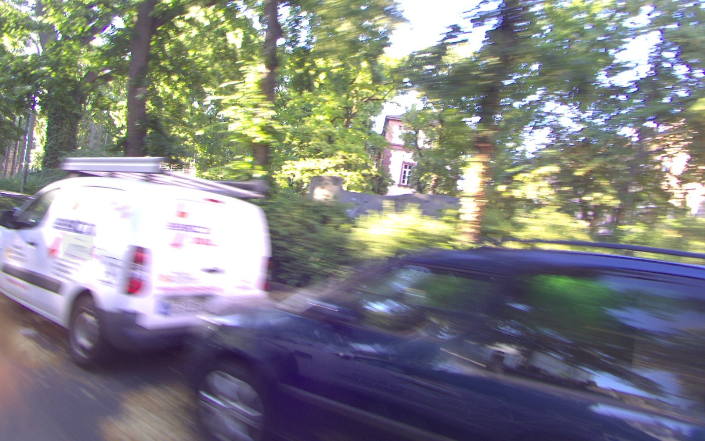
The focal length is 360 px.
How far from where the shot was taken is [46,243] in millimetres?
3909

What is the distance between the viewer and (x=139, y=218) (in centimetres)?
327

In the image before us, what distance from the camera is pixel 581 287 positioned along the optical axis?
1.77 meters

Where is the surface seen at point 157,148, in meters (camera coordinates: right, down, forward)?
(-6.06, -2.43, 11.18)

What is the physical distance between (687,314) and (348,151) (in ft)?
68.3

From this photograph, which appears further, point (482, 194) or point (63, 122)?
point (63, 122)

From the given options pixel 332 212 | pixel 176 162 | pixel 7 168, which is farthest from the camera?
pixel 7 168

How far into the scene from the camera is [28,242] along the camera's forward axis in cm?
415

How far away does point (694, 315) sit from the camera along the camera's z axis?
146 cm

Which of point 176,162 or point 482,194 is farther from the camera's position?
point 176,162

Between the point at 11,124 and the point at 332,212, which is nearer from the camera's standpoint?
the point at 332,212

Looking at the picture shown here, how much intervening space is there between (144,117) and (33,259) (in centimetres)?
887

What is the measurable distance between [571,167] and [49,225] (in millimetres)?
15405

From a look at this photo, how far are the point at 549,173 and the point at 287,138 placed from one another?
8.29 meters

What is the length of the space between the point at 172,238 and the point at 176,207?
311 mm

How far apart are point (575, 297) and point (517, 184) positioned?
452 inches

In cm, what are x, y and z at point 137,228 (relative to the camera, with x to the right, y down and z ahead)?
(-192, -2, 322)

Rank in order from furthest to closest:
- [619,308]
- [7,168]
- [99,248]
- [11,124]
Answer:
[7,168] > [11,124] > [99,248] > [619,308]

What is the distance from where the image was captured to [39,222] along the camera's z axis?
4359mm

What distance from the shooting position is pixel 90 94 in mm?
12338

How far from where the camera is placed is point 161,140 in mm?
10978

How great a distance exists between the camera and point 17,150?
2773 centimetres

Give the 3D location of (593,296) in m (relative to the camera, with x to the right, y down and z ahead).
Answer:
(1.16, 0.31, 1.76)
